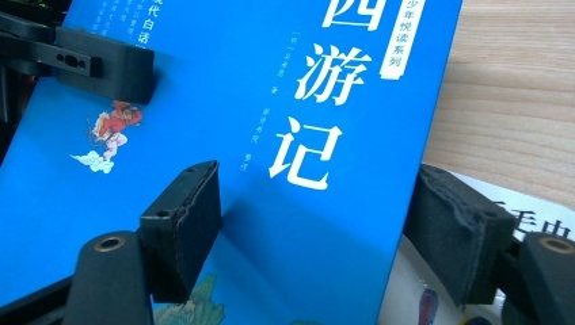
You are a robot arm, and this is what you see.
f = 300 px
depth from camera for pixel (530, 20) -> Roughly 14 centimeters from the viewpoint.
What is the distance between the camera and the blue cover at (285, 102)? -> Looks like 10 centimeters.
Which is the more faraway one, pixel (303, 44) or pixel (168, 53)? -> Pixel (168, 53) is the farther one.
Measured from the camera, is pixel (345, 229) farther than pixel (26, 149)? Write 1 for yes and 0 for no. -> 0
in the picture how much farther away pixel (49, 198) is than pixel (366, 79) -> Around 3 centimeters, I think.
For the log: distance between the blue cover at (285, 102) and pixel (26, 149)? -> Best guess: 14 centimeters.
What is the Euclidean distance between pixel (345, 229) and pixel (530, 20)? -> Estimated: 15 centimeters.
